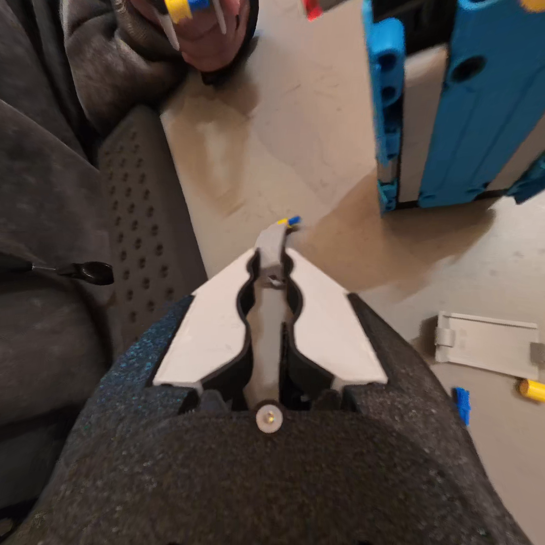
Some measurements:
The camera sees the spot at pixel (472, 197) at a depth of 10.5 cm.
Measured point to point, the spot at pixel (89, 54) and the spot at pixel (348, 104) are 26.7 cm apart.
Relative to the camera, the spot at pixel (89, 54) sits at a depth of 23.0 cm.
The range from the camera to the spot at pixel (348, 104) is 16.3 cm.
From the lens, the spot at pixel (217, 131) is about 22.0 cm away.
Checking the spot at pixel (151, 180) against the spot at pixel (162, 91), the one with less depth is the spot at pixel (151, 180).
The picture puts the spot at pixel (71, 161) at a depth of 26.3 cm.
